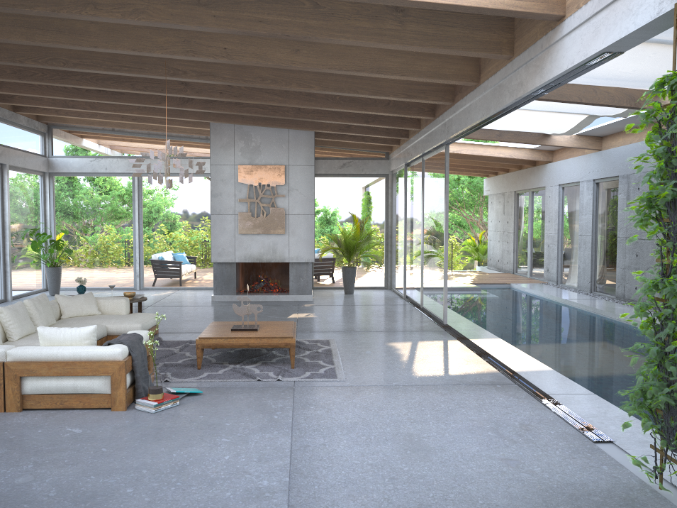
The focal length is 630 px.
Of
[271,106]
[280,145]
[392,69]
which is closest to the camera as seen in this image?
[392,69]

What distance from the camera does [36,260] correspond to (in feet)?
45.2

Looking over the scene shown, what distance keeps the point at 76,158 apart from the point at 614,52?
494 inches

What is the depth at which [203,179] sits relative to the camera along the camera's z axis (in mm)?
14402

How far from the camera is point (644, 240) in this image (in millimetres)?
11678

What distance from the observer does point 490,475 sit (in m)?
3.90

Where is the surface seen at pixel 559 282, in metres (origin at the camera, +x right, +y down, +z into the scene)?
(5.46, 0.69, 15.59)

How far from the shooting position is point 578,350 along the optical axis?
8061 millimetres

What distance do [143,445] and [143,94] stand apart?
7.46m

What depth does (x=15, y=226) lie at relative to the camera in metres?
12.8

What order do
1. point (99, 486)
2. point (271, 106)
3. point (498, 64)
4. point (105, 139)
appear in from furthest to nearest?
point (105, 139)
point (271, 106)
point (498, 64)
point (99, 486)

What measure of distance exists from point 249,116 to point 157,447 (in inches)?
327

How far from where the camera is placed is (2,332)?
259 inches

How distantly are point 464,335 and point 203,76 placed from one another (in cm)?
494

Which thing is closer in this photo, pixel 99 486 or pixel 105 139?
pixel 99 486

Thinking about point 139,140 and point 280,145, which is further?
point 139,140

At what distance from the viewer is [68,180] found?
46.7 feet

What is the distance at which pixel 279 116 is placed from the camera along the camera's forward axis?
415 inches

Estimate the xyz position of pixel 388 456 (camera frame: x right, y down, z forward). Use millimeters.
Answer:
(332, 1355, 4205)

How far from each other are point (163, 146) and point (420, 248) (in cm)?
659

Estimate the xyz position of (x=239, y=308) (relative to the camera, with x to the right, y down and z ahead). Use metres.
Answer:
(-1.12, 0.63, 7.14)

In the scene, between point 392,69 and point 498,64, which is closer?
point 498,64

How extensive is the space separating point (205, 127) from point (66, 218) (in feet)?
13.8
